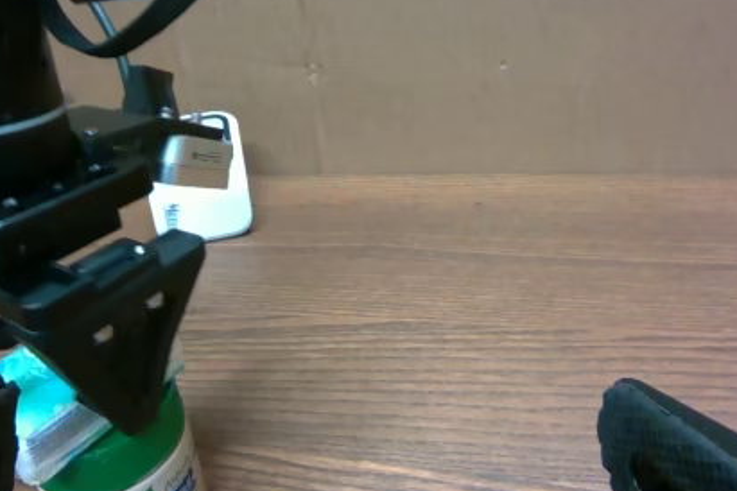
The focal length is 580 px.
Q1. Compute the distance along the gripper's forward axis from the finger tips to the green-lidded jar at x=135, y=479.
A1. Still 0.089 m.

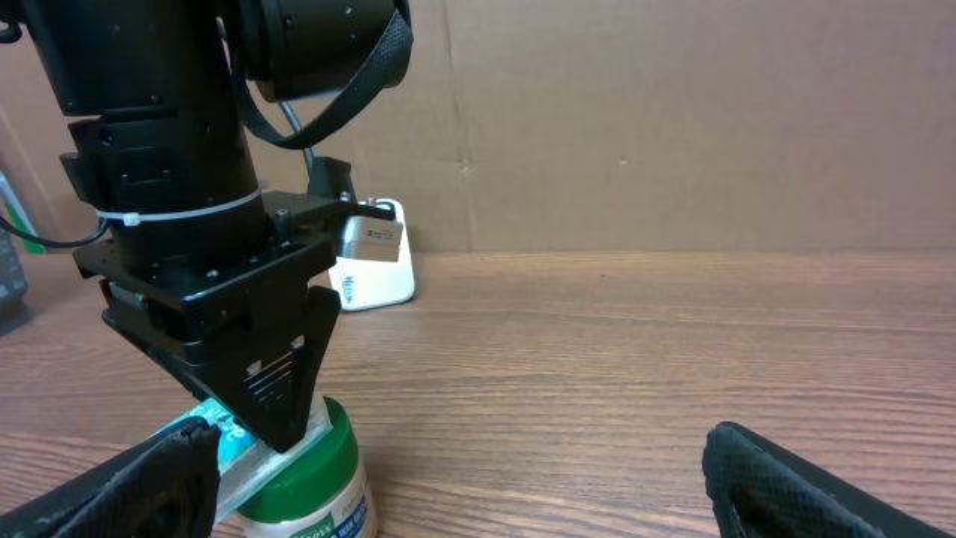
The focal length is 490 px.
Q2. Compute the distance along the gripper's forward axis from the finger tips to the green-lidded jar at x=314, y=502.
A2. Still 0.089 m.

